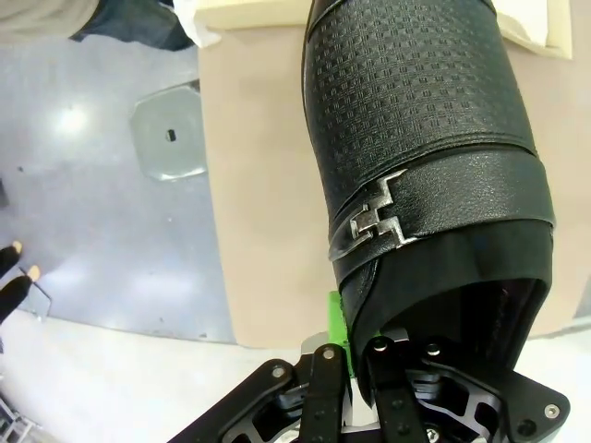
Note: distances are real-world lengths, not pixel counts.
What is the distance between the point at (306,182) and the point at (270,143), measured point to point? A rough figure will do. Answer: about 0.06 m
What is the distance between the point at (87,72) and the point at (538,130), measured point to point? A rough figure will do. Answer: about 1.62 m
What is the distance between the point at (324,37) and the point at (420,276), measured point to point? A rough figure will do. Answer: about 0.10 m
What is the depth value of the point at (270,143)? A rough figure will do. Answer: about 0.38 m
